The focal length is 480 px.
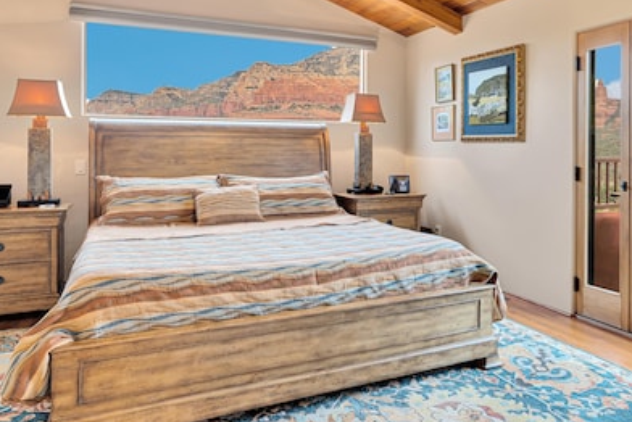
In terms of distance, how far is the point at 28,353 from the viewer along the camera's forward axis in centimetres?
198

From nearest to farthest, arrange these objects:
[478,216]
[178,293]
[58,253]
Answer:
[178,293] < [58,253] < [478,216]

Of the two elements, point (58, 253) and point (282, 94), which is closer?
point (58, 253)

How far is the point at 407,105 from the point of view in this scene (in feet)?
17.6

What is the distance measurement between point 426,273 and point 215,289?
1.14 m

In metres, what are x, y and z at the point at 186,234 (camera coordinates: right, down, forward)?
(-0.85, 0.14, 3.27)

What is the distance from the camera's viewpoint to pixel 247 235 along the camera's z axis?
3.19m

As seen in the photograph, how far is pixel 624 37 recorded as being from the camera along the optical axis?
3.06 metres

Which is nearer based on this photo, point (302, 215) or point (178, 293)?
point (178, 293)

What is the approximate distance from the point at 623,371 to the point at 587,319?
33.5 inches

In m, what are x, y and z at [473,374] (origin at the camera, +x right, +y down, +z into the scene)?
(0.89, 0.91, 2.75)

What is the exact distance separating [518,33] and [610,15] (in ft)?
2.76

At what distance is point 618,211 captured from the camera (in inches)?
128

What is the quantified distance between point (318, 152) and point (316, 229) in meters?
1.63

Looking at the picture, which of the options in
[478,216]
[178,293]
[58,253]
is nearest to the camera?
[178,293]

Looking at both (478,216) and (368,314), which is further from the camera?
(478,216)

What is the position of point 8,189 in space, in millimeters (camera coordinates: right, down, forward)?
(-2300, -179, 3789)

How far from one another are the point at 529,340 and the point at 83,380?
2610 mm

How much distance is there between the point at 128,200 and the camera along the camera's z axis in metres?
3.73

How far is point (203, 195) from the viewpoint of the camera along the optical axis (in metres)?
3.78

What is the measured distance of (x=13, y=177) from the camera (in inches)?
163

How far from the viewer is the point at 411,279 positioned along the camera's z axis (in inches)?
104

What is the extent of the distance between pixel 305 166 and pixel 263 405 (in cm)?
282
